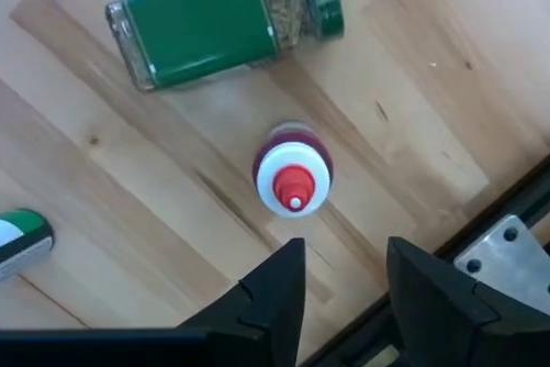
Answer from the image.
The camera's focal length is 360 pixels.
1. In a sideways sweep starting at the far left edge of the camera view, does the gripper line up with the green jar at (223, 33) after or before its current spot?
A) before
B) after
A)
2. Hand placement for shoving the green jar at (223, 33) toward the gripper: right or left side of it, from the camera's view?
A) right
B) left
B)
